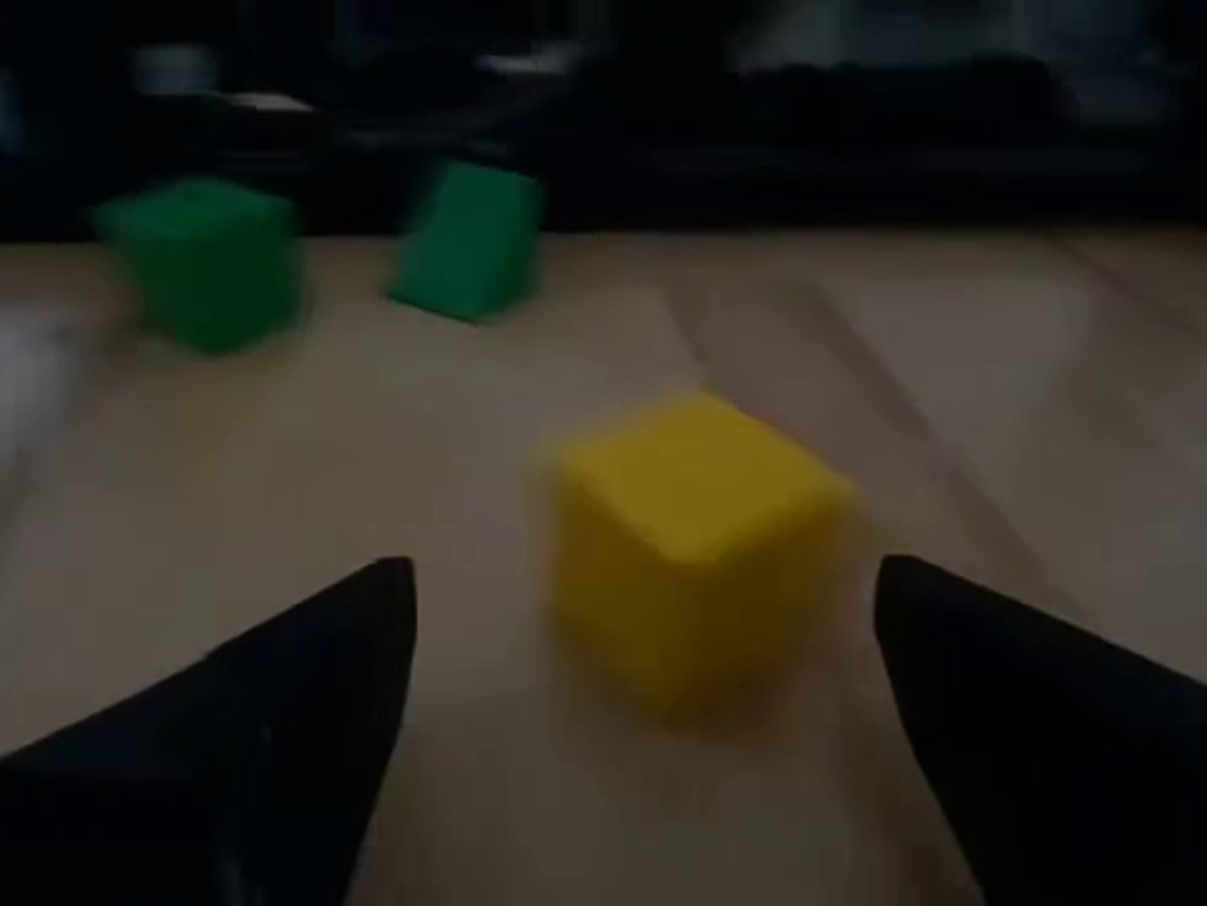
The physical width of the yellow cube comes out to 4 cm.
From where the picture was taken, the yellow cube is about 10 cm away.
